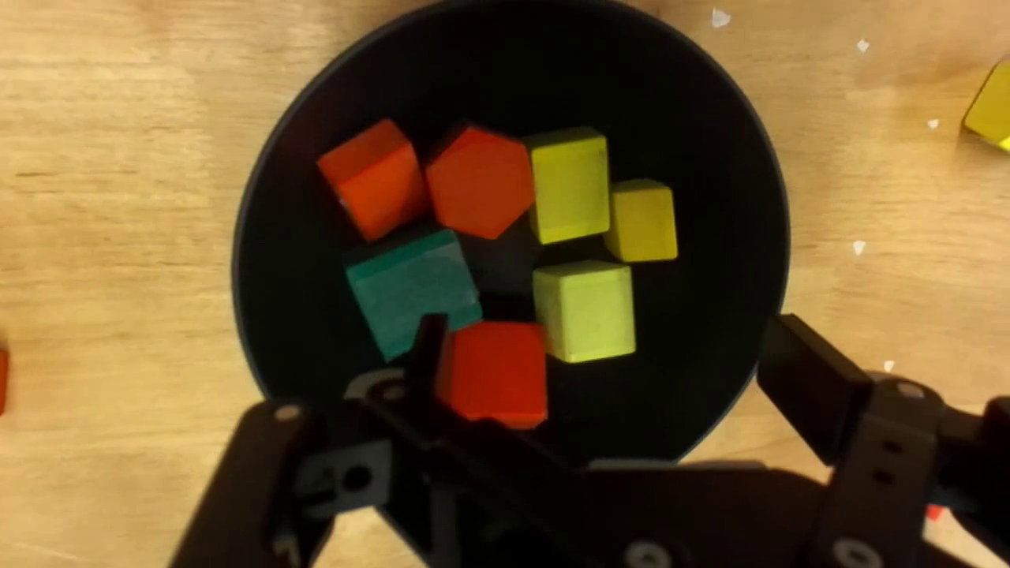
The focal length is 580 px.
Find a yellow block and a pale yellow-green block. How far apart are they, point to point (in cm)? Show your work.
Yellow block: at (640, 239), depth ≈ 21.6 cm
Pale yellow-green block: at (584, 302), depth ≈ 21.7 cm
Gap across the image ≈ 3.1 cm
Depth gap = 21.7 - 21.6 = 0.1 cm
Distance = √(gap across the image² + depth gap²) = √(3.1² + 0.1²) = 3.1 cm
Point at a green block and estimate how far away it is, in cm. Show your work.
Location: (412, 282)
Opposite edges: (365, 315), (468, 270)
Apparent size = √((468 - 365)² + (315 - 270)²) = 112 px
True size ≈ 3.9 cm
Depth = focal length × true size / apparent size = 580 × 3.9 / 112 = 20.2 cm
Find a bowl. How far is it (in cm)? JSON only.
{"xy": [521, 65], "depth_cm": 19.1}
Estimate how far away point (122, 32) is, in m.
0.195
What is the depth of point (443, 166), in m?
0.191
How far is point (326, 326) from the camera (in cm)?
20.6
